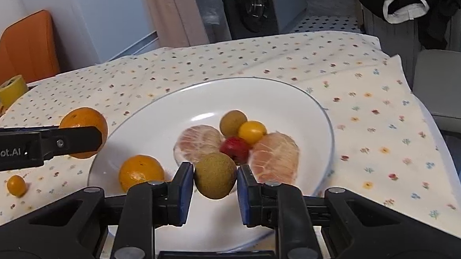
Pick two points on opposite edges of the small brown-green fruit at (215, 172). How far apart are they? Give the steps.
True size ≈ 2.2 cm
Edges: (214, 199), (216, 152)
Size in pixels = √((216 − 214)² + (199 − 152)²) = 47 px
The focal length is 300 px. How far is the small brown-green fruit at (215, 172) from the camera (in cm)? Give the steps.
Depth = focal length × true size / size in pixels = 300 × 2.2 / 47 = 14.0 cm
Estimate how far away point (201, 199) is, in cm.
23.0
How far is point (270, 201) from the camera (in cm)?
9.4
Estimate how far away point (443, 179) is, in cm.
17.1
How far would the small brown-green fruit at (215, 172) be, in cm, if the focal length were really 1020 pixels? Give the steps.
Depth = focal length × true size / size in pixels = 1020 × 2.2 / 47 = 47.7 cm
